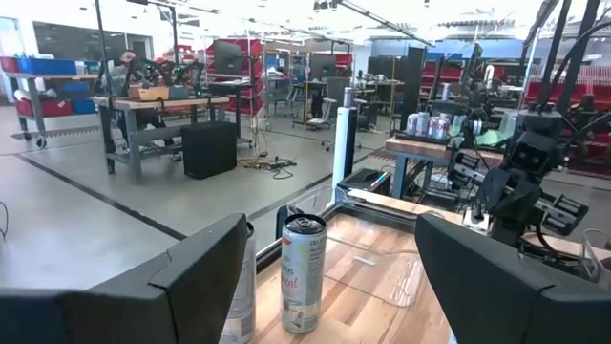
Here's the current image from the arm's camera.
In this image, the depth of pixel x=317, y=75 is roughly 516.7cm.
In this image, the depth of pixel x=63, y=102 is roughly 439.5cm.
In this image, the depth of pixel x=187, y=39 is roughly 453.0cm.
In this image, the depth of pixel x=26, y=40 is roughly 420.9cm.
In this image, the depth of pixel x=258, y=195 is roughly 317.1cm.
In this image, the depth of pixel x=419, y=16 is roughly 418.1cm.
